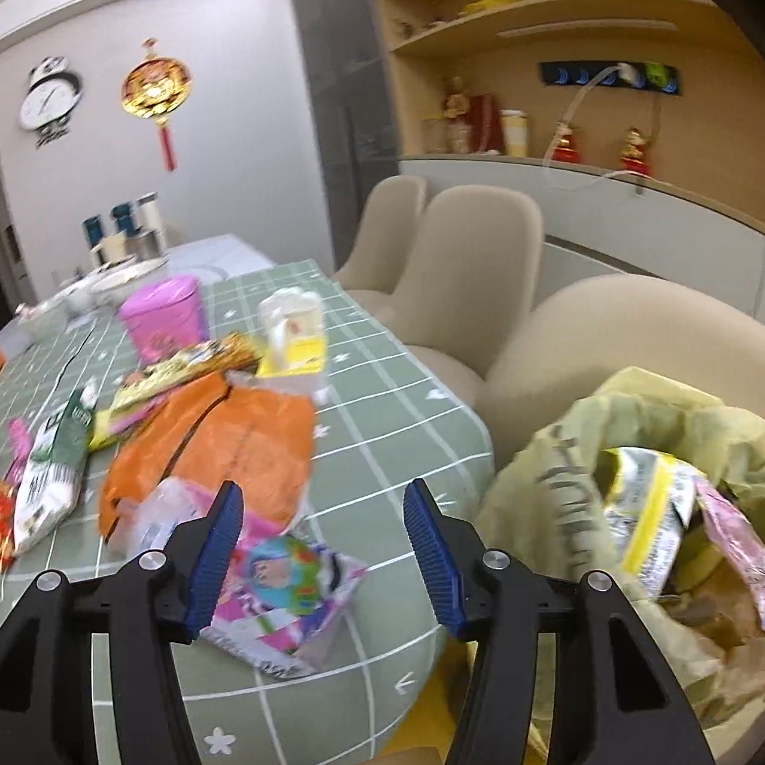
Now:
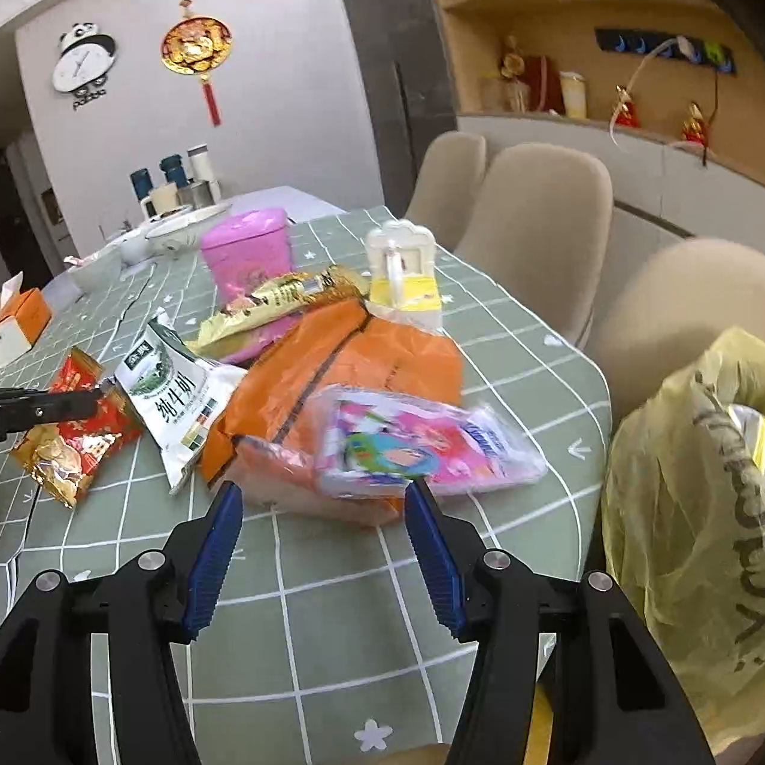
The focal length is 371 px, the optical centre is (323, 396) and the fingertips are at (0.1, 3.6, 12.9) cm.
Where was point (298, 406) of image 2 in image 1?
[166, 472]
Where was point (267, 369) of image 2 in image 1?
[140, 441]
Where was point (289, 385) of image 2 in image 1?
[159, 454]
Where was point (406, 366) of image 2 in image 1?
[263, 431]
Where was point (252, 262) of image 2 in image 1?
[162, 329]
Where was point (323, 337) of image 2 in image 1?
[190, 409]
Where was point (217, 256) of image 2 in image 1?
[132, 324]
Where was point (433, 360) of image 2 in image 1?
[289, 424]
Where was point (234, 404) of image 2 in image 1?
[113, 473]
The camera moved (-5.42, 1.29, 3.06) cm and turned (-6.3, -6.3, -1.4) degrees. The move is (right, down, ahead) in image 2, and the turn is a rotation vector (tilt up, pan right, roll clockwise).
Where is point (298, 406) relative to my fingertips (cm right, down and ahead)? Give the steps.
Match in image 1: (166, 472)
Lens distortion: too large to triangulate
Depth: about 17.7 cm
Right of the camera = (x - centre x) * depth / focal length = (298 - 323) * 17.7 / 371 = -1.2 cm
Down from the camera = (y - centre y) * depth / focal length = (406 - 396) * 17.7 / 371 = 0.5 cm
Offset = (right, down, depth) - fingertips = (-1.2, 0.5, 17.7) - (0.1, 3.6, 12.9) = (-1.3, -3.1, 4.8) cm
Would the fingertips close on that exact spot? no
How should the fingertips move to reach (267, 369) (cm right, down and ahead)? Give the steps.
Match in image 1: (140, 441)
Lens distortion: too large to triangulate
Depth: about 19.5 cm
Right of the camera = (x - centre x) * depth / focal length = (267 - 323) * 19.5 / 371 = -2.9 cm
Down from the camera = (y - centre y) * depth / focal length = (369 - 396) * 19.5 / 371 = -1.4 cm
Offset = (right, down, depth) - fingertips = (-2.9, -1.4, 19.5) - (0.1, 3.6, 12.9) = (-3.0, -5.0, 6.6) cm
Would the fingertips close on that exact spot? no
